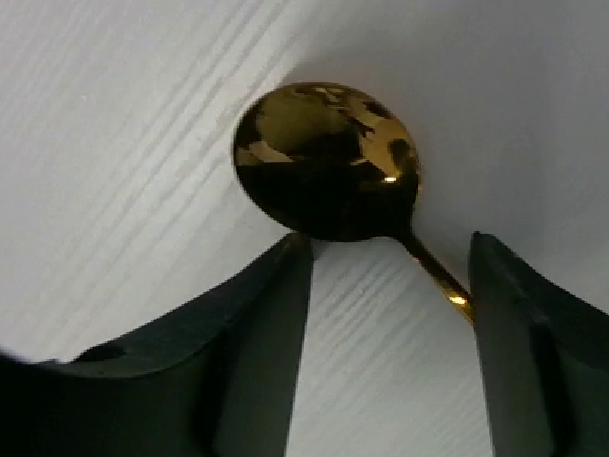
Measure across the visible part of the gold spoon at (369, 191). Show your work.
Physical size: about 3.2 cm
Edge pixels: (345, 241), (403, 125)
Apparent size = sqrt((403 - 345)^2 + (241 - 125)^2) = 130 px
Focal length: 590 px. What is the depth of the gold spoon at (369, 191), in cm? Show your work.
Depth = focal length * physical size / apparent size = 590 * 3.2 / 130 = 14.5 cm
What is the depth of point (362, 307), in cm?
15.7
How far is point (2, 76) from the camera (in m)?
0.140
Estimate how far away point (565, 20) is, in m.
0.134
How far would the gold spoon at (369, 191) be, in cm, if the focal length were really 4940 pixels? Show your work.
Depth = focal length * physical size / apparent size = 4940 * 3.2 / 130 = 121.6 cm
